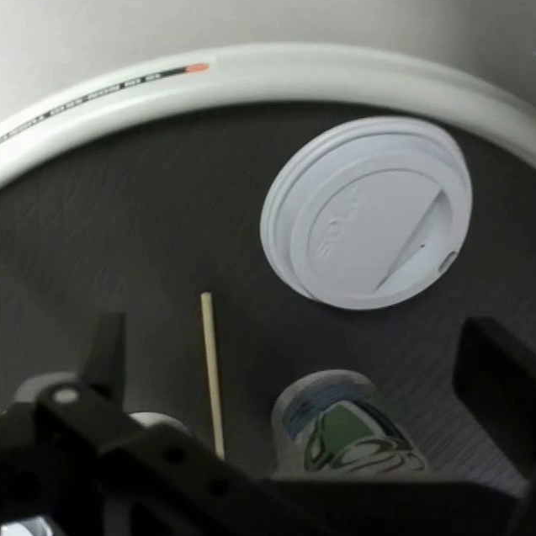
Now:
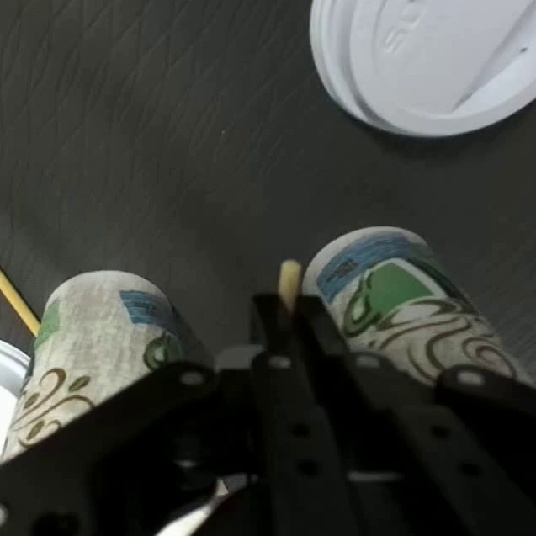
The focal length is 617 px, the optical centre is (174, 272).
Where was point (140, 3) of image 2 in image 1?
[128, 225]
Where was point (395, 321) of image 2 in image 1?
[344, 460]
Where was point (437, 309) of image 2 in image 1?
[377, 448]
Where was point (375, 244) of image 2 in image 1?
[327, 387]
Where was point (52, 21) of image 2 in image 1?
[61, 240]
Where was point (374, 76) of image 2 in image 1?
[311, 273]
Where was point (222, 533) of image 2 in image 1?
on the gripper
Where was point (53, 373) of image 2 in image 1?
hidden
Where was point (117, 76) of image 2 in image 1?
[112, 274]
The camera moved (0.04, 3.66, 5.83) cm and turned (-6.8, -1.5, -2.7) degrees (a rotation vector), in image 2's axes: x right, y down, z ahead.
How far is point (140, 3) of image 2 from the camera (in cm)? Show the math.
Same point in image 1: (128, 225)
Lens distortion: small
Corrected for the turn = (128, 225) rotated by (6.8, 1.5, 2.7) degrees = (148, 149)
Parallax in y = 149 − 3 = 146 px
Pixels from centre = 149 − 272 = -123 px
Depth = (focal length × move down − pixels from centre × move ahead) ÷ parallax = (617 × 3.66 − (-123) × 5.83) ÷ 146 = (2258.22 − (-717.09)) ÷ 146 = 2975.31 ÷ 146 = 20.4 cm
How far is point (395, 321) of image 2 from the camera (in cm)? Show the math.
Same point in image 1: (344, 460)
Lens distortion: small
Corrected for the turn = (344, 460) rotated by (6.8, 1.5, 2.7) degrees = (349, 391)
Parallax in y = 391 − 321 = 70 px
Pixels from centre = 391 − 272 = 119 px
Depth = (focal length × move down − pixels from centre × move ahead) ÷ parallax = (617 × 3.66 − 119 × 5.83) ÷ 70 = (2258.22 − 693.77) ÷ 70 = 1564.45 ÷ 70 = 22.3 cm
